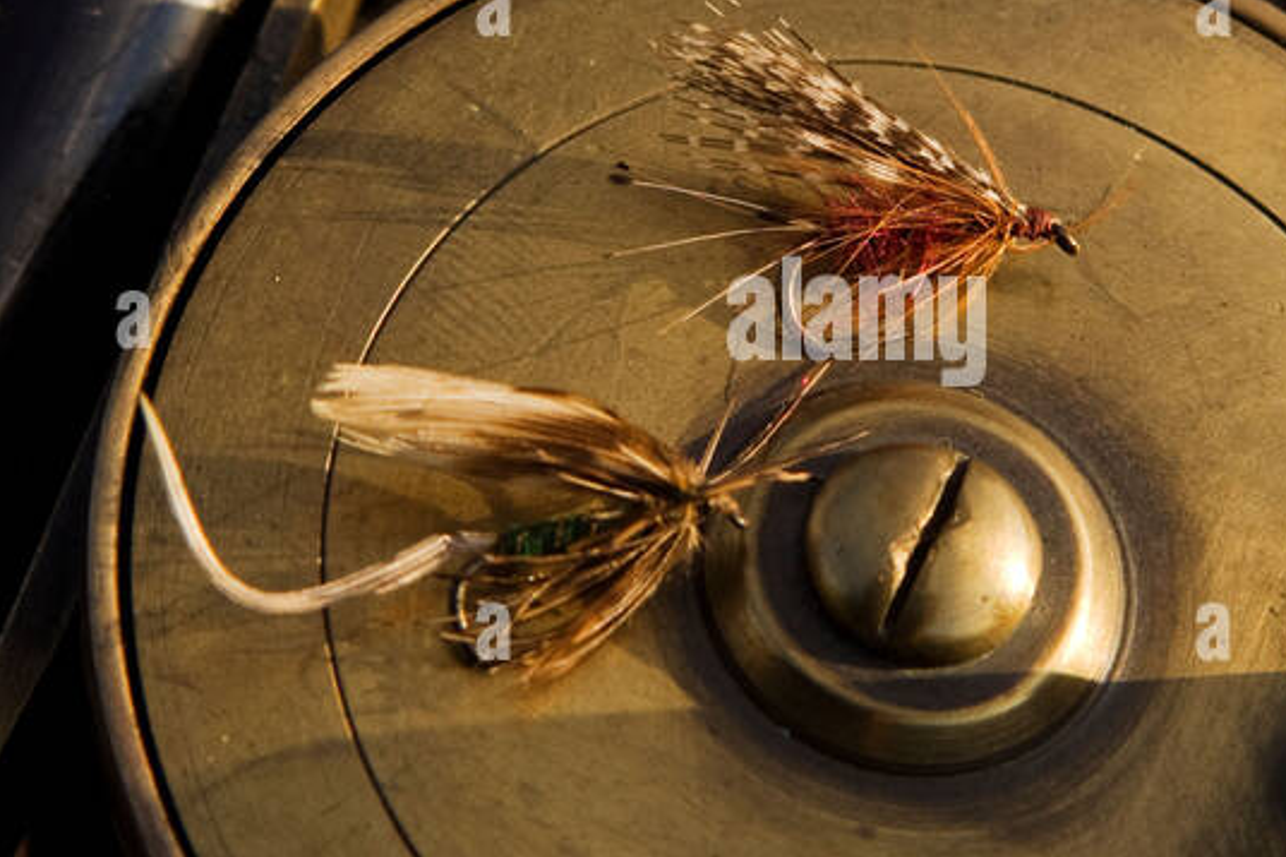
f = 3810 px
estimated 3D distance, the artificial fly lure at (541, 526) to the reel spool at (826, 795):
2.0 centimeters
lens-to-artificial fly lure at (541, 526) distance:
19.7 centimeters
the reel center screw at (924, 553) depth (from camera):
19.5 centimeters
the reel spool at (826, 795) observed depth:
19.5 centimeters
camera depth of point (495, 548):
19.7 centimeters
